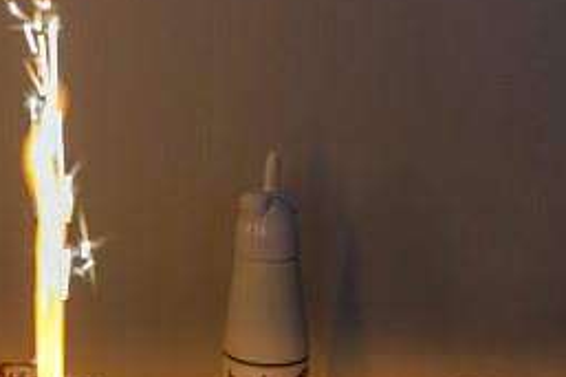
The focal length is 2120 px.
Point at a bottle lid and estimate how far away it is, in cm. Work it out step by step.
Location: (267, 219)
Opposite edges: (265, 261), (271, 153)
Span in the image = √((271 − 265)² + (261 − 153)²) = 108 px
Physical span ≈ 9.7 cm
Depth = focal length × physical span / span in the image = 2120 × 9.7 / 108 = 190.4 cm
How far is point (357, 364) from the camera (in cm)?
211.5
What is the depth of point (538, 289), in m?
2.09
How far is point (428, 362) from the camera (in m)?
2.11
